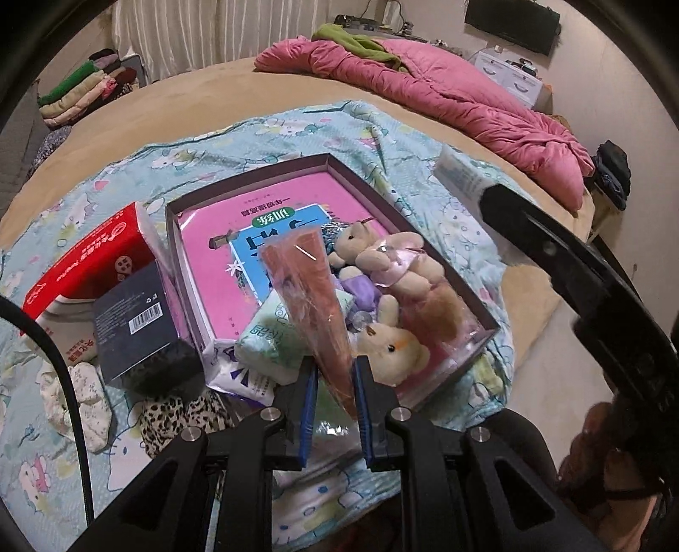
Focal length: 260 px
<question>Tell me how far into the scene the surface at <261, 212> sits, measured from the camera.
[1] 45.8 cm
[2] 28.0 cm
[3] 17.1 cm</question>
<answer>2</answer>
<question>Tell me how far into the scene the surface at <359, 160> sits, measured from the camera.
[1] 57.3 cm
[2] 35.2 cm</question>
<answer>2</answer>
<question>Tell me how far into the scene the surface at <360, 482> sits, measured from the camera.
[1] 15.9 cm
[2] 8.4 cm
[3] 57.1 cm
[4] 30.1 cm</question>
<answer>1</answer>
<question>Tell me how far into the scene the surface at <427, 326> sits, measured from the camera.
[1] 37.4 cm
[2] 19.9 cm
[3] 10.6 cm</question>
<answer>2</answer>
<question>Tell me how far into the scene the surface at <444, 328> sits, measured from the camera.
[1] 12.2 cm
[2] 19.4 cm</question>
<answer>2</answer>
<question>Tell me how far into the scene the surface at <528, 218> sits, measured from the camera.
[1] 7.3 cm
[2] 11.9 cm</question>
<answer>1</answer>
